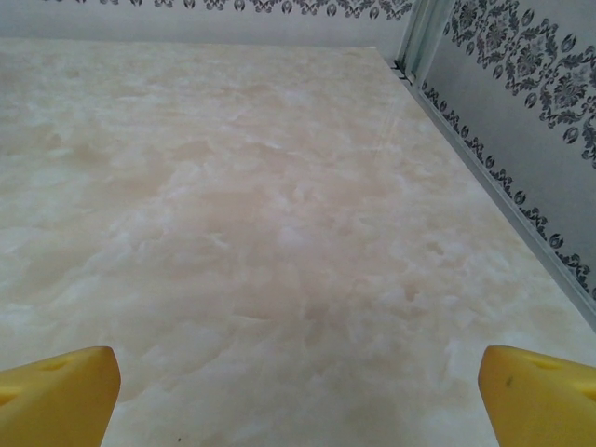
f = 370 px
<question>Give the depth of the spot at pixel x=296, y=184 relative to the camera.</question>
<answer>It's roughly 30.3 cm from the lens.</answer>
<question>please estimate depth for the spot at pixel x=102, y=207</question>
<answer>26.3 cm, roughly.</answer>
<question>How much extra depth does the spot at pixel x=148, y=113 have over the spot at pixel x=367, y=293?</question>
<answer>Around 10.5 cm, I think.</answer>
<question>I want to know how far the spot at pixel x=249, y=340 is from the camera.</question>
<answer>Its depth is about 21.0 cm.</answer>
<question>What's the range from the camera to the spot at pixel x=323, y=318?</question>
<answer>Around 22.5 cm.</answer>
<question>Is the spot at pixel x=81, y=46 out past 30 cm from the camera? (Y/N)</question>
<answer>Y</answer>
